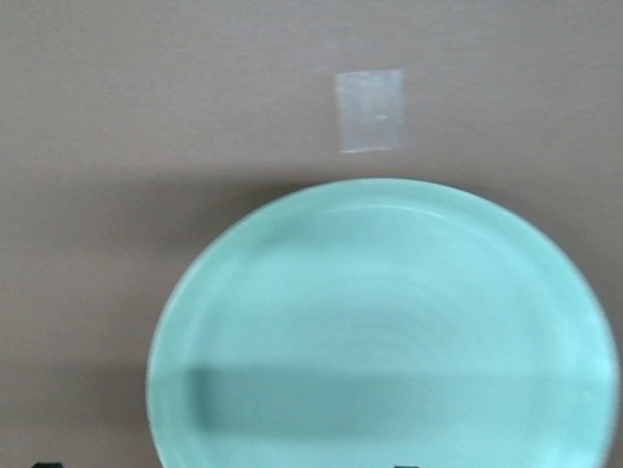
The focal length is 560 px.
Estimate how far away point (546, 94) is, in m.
0.207
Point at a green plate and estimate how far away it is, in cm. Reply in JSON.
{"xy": [382, 384], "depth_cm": 23.7}
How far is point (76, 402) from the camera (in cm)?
25.3
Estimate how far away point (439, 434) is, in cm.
24.1
